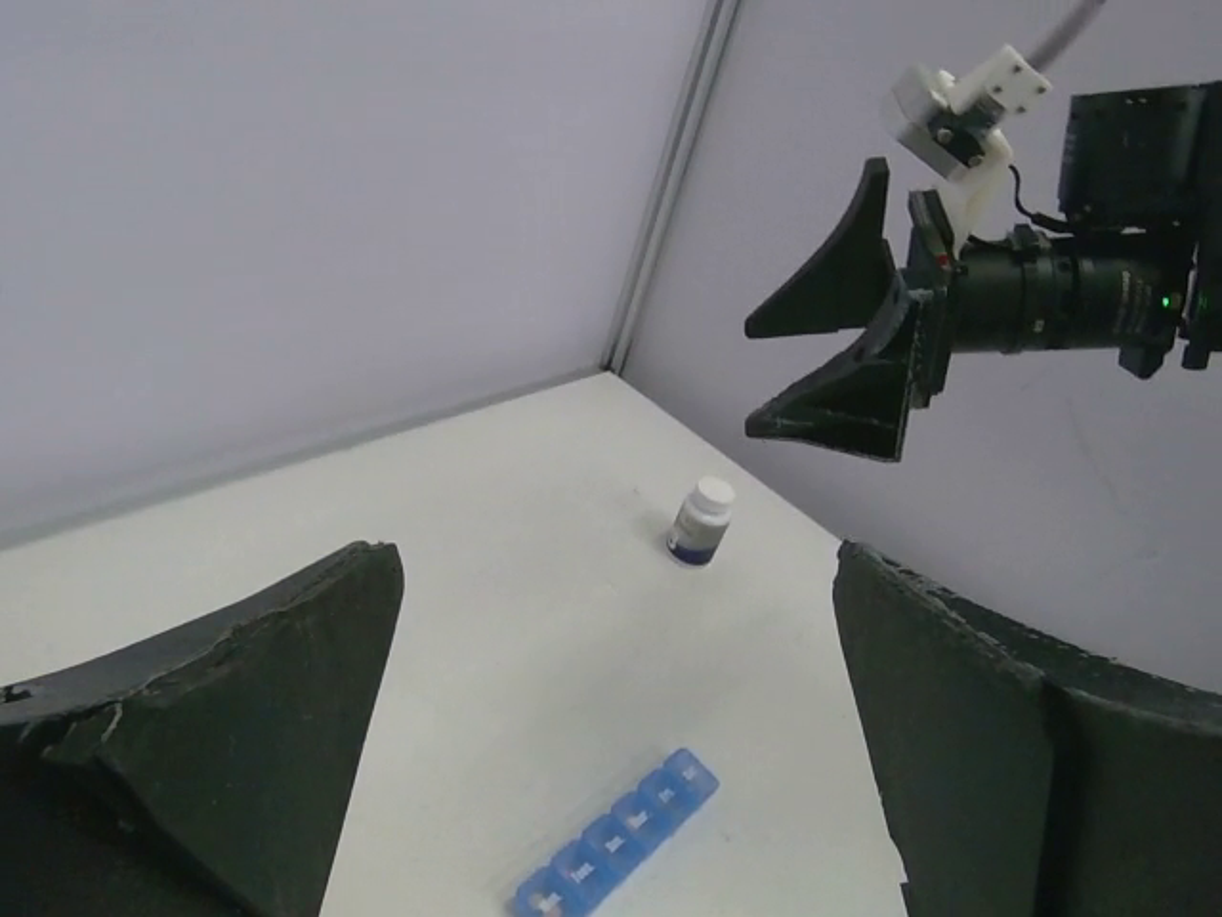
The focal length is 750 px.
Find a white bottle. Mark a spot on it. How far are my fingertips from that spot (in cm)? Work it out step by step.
Where the fingertips would meet: at (612, 557), depth ≈ 14.9 cm
White bottle: at (701, 520), depth ≈ 73.6 cm
Ahead = object depth - fingertip depth = 73.6 - 14.9 = 58.7 cm
Right of the fingertips ≈ 8.8 cm
Down from the fingertips ≈ 3.5 cm
Straight-line distance = √(ahead² + right² + down²) = √(58.7² + 8.8² + 3.5²) = 59.5 cm
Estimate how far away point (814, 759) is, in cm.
62.0
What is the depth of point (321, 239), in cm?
64.7
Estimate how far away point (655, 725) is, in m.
0.61
